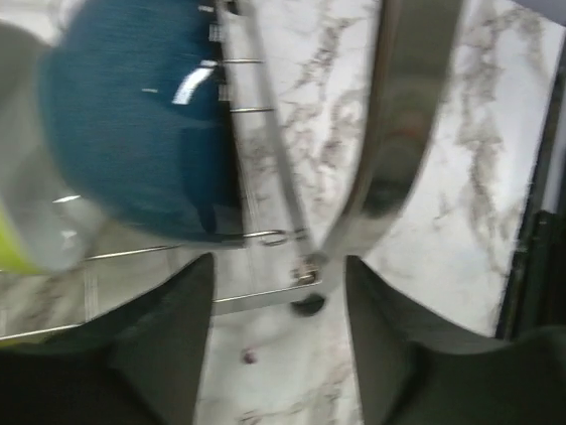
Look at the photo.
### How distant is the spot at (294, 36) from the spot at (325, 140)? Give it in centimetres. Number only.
10.9

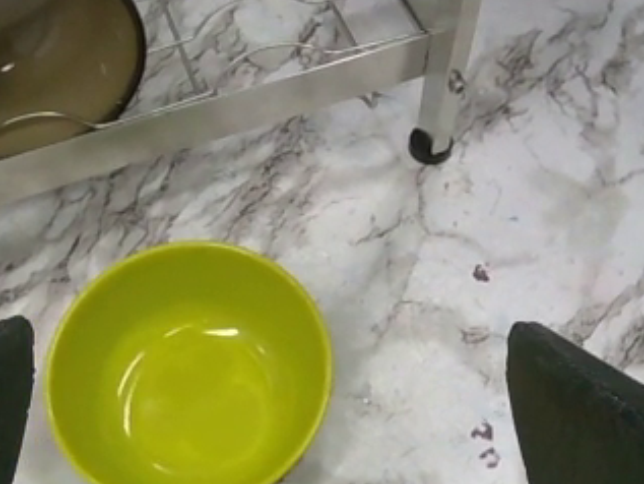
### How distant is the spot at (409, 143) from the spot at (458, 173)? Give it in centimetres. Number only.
3.1

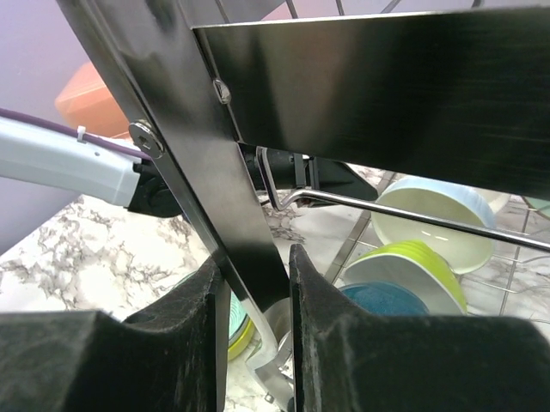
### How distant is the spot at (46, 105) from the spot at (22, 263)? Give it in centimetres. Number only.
33.0

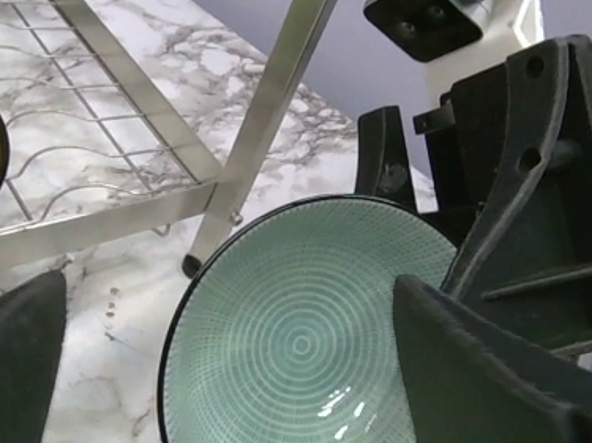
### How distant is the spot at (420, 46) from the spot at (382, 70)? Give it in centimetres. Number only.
40.6

